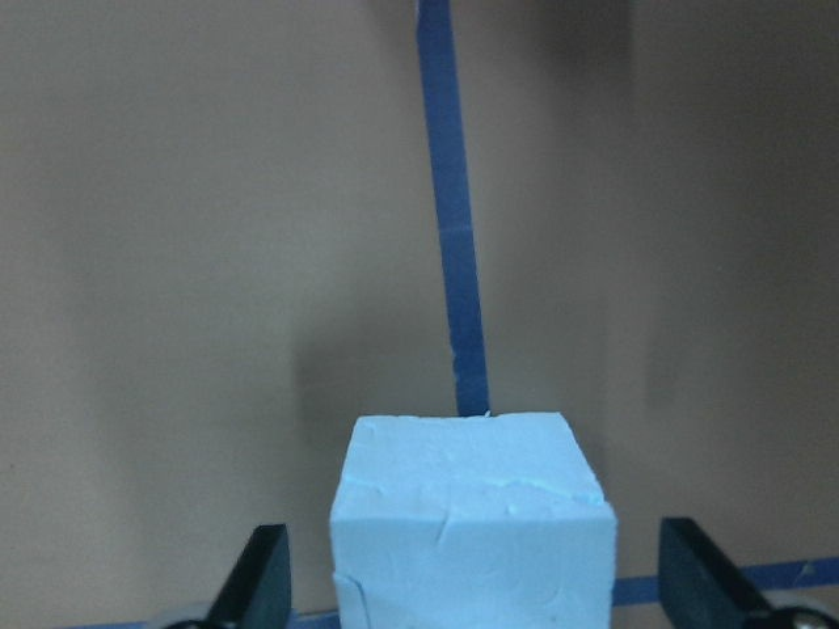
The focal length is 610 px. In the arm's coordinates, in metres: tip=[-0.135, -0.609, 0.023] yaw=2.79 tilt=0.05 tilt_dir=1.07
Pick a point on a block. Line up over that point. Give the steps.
Block: at (472, 524)
Going straight down, the gripper lands at: (470, 534)
Offset right in the image ~ -0.002 m
Offset up in the image ~ 0.019 m
Image right, in the arm's axes = (cos(yaw), sin(yaw)) = (cos(2.79), sin(2.79)) = (-0.939, 0.344)
Image up, in the arm's axes = (-sin(yaw), cos(yaw)) = (-0.344, -0.939)
Move = offset right * image right + offset up * image up = -0.002 * (-0.939, 0.344) + 0.019 * (-0.344, -0.939) = (-0.005, -0.019) m
Goal = tip + move = (-0.135, -0.609) + (-0.005, -0.019) = (-0.140, -0.628) m
Length of the move = sqrt((-0.005)**2 + (-0.019)**2) = 0.01965 m
Lined up before moving (within 0.02 m)? 0.01965 < 0.02, so yes
